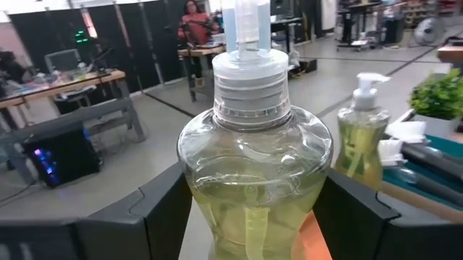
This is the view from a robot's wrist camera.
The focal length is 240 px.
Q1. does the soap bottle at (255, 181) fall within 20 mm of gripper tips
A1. nope

